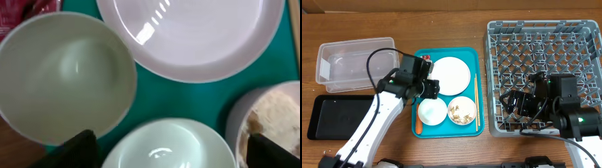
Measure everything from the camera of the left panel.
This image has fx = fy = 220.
Compute the depth of the empty bowl at column 167, row 157 in camera coordinates. (Unit: cm)

22.1 cm.

What side-to-side motion aligns the claw with the empty bowl at column 167, row 157? (Unit: cm)

Left by 0.5 cm.

